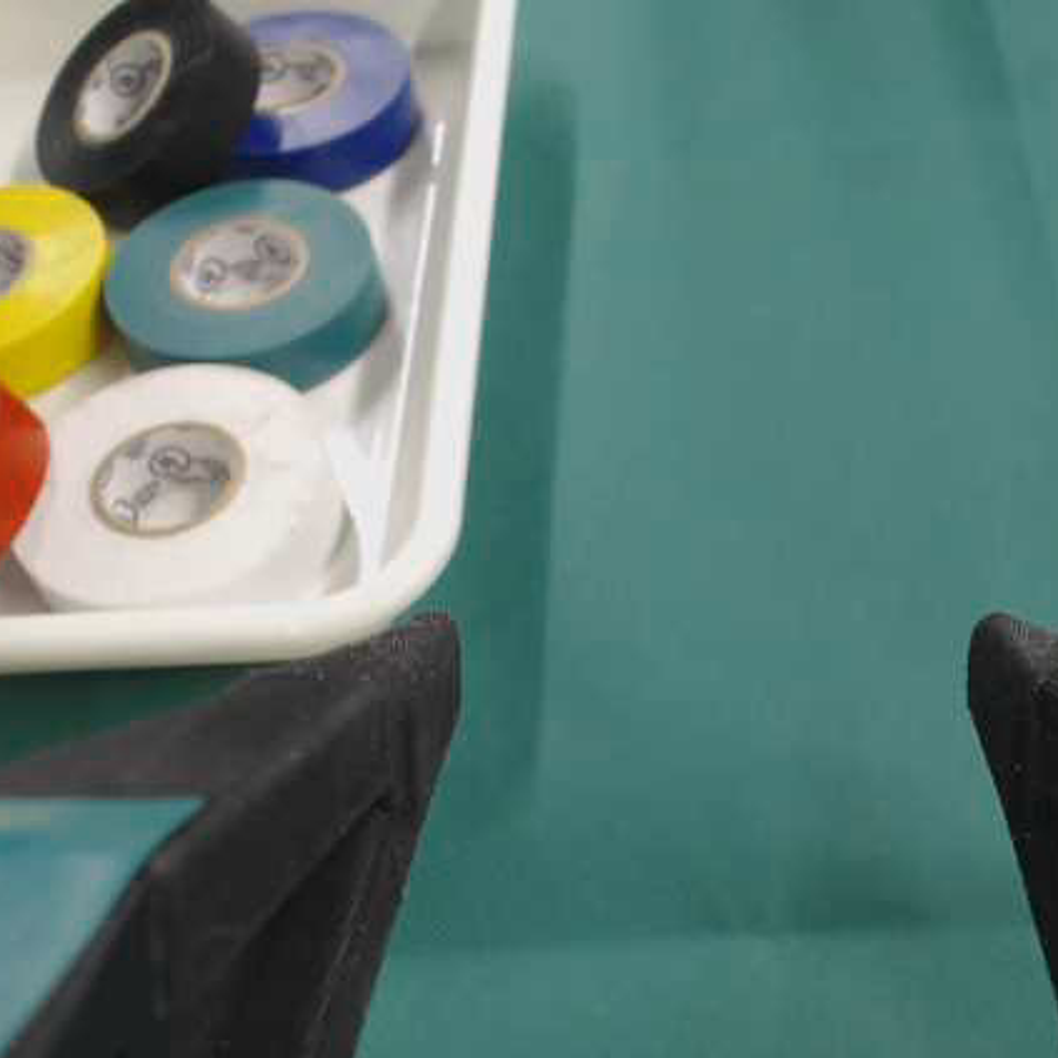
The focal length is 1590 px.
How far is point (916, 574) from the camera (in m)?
0.373
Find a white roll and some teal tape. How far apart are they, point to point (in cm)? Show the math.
White roll: at (193, 493), depth ≈ 39.9 cm
Teal tape: at (253, 273), depth ≈ 43.7 cm
Offset across the image ≈ 6.3 cm
Depth offset = 43.7 - 39.9 = 3.8 cm
Total distance = sqrt(offset across the image^2 + depth offset^2) = sqrt(6.3^2 + 3.8^2) = 7.4 cm
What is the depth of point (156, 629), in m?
0.327
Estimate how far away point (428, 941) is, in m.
0.321
